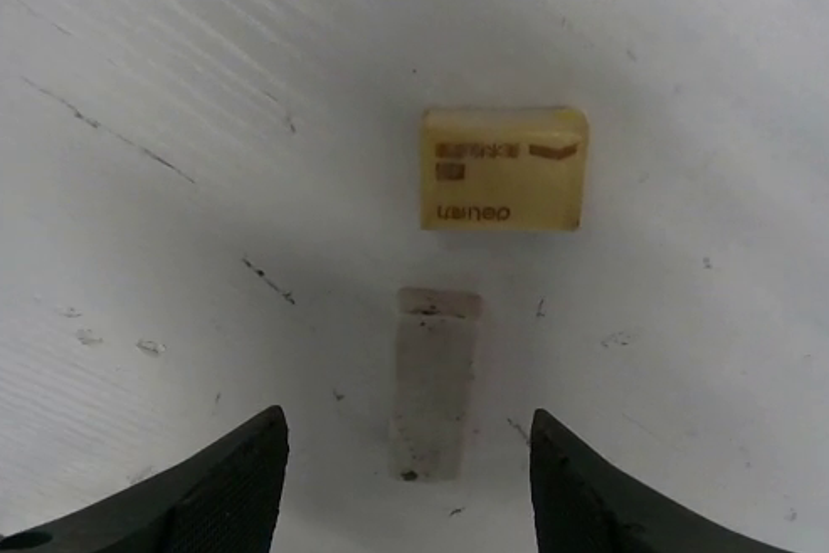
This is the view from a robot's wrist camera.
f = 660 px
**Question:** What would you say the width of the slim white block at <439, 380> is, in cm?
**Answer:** 1.9 centimetres

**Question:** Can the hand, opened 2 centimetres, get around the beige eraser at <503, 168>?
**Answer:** nope

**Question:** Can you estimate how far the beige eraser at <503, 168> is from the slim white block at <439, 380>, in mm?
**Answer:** 56 millimetres

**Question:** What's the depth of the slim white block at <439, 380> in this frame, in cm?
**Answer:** 16.1 centimetres

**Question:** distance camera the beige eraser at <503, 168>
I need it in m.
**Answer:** 0.126 metres

